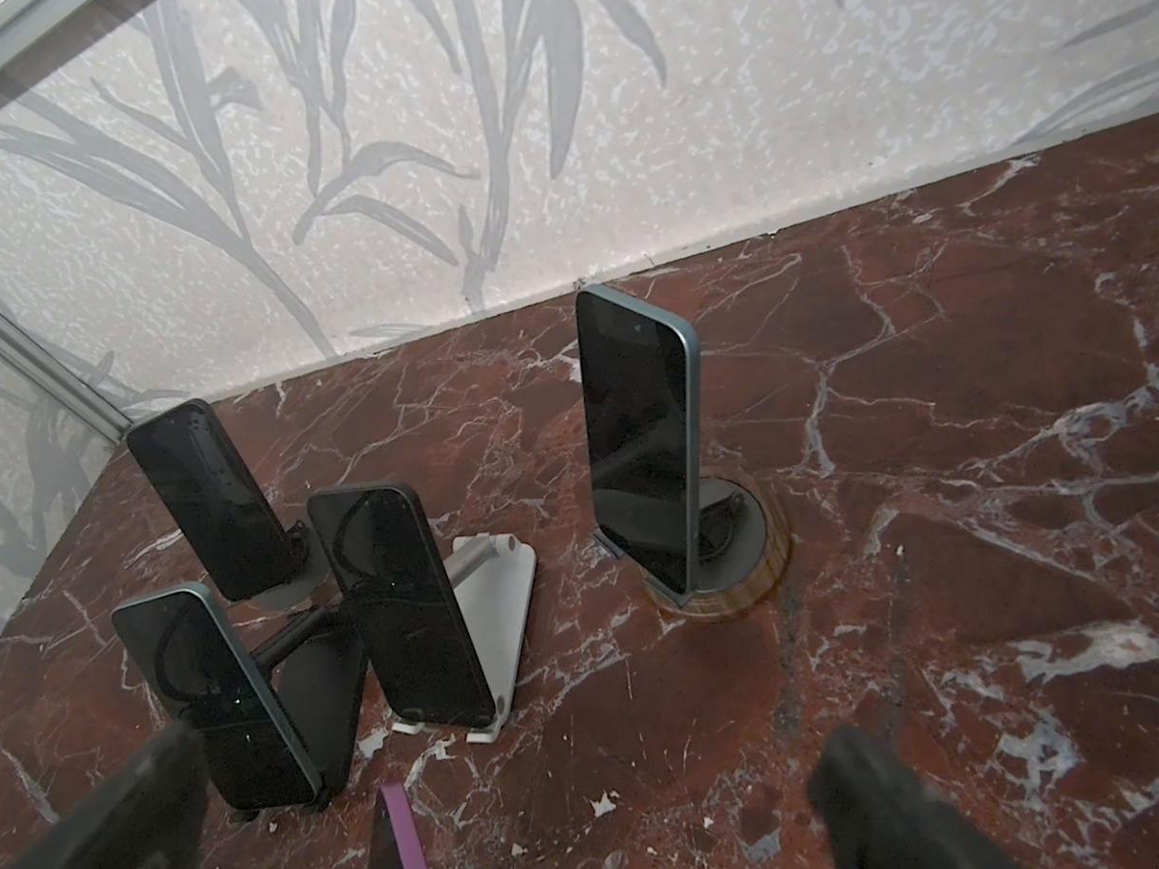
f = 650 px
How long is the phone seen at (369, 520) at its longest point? Taking its longest dimension, the phone seen at (369, 520) measures about 14.5cm.
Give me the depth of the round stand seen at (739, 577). The round stand seen at (739, 577) is at a depth of 35.5cm.
